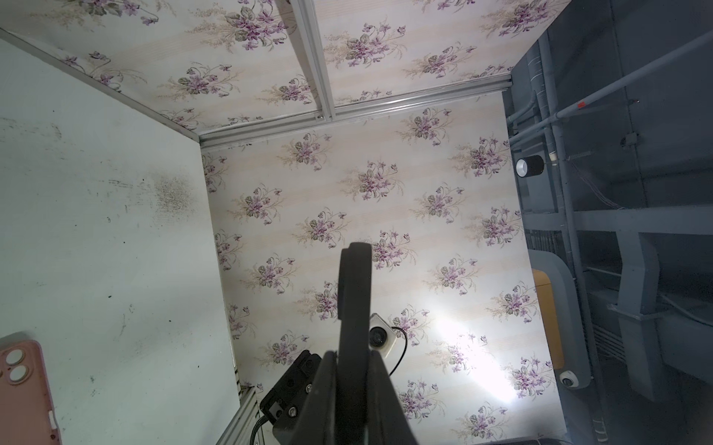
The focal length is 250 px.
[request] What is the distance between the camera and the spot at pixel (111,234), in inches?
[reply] About 16.3 inches
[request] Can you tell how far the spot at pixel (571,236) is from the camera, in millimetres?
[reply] About 2136 millimetres
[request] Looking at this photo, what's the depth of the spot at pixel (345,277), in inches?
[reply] About 3.7 inches
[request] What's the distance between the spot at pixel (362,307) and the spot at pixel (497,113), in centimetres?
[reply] About 90.8 centimetres
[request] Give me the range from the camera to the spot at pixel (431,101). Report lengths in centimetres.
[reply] About 77.5 centimetres
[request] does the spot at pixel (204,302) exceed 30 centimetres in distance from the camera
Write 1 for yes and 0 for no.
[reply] 1
